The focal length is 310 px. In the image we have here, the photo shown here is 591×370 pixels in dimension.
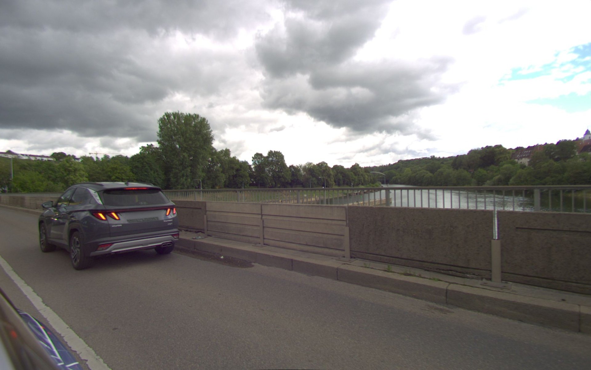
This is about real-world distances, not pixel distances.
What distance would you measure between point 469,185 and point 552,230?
190 centimetres

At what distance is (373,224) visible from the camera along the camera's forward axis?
4.83m

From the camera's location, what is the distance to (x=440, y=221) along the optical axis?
13.9ft

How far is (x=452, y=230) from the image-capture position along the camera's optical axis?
4.11 meters

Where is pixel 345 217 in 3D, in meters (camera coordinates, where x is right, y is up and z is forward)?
(0.91, -0.55, 5.18)

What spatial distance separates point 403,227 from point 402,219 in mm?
116

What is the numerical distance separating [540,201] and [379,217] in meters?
2.47

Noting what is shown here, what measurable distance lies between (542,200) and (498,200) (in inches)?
22.2

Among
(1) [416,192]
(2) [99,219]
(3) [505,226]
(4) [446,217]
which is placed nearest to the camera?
(3) [505,226]

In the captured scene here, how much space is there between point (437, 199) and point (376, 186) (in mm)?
1221

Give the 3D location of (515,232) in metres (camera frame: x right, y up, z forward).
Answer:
(2.69, -0.56, 3.68)

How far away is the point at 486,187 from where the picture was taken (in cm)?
520

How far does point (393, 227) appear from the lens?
465 cm

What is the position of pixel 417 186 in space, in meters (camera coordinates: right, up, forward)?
(2.43, -0.05, 5.88)

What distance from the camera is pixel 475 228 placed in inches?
155

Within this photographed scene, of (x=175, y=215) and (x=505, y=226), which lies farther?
(x=175, y=215)

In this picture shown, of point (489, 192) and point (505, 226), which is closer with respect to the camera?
point (505, 226)

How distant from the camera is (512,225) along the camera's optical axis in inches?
145

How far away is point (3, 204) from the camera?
3223 centimetres

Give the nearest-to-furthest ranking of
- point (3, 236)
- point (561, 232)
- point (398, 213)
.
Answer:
point (561, 232), point (398, 213), point (3, 236)

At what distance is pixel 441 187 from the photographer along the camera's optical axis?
5.69 m

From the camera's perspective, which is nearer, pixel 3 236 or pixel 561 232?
pixel 561 232

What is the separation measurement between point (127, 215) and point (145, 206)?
0.30 metres
